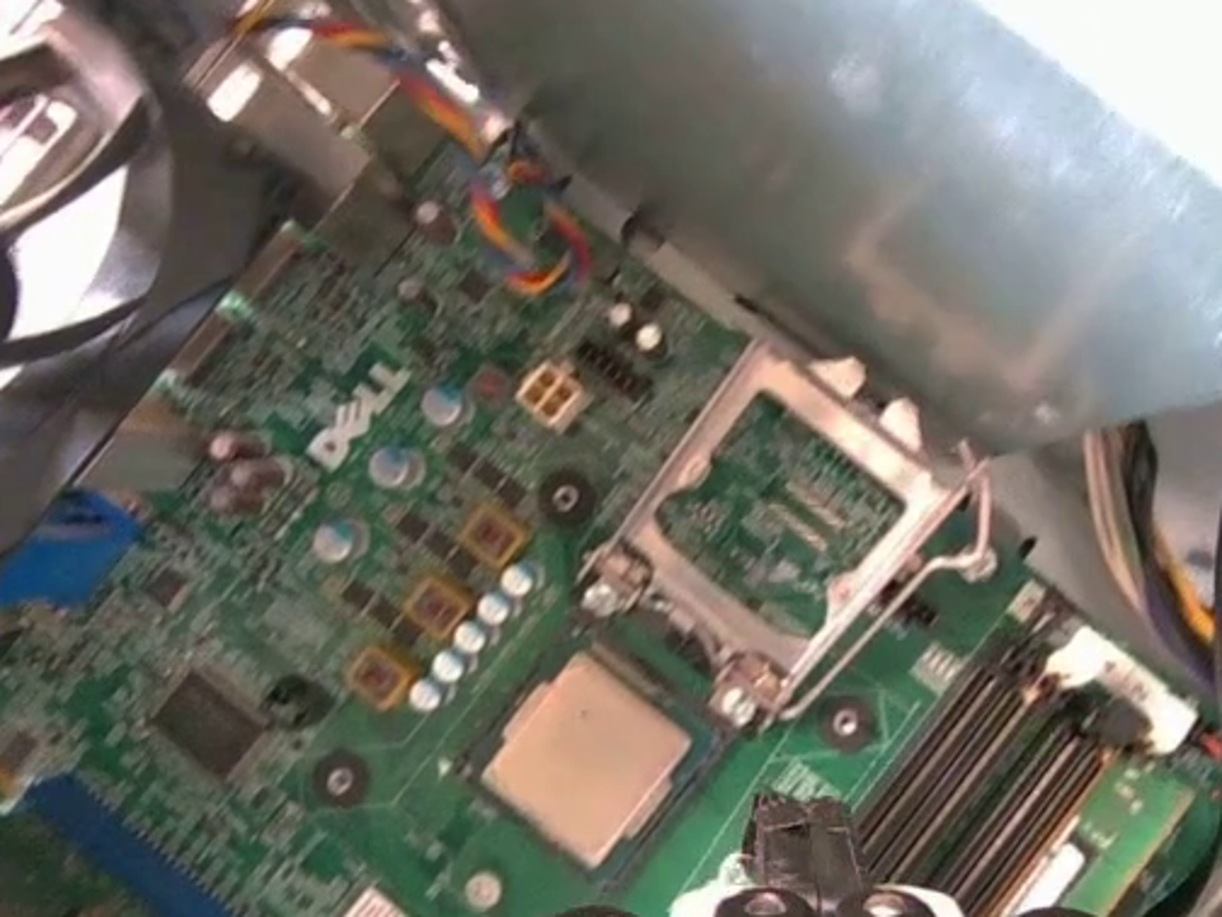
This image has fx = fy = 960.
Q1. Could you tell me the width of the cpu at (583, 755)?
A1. 0.035 meters

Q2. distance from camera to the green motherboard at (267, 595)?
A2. 0.202 meters

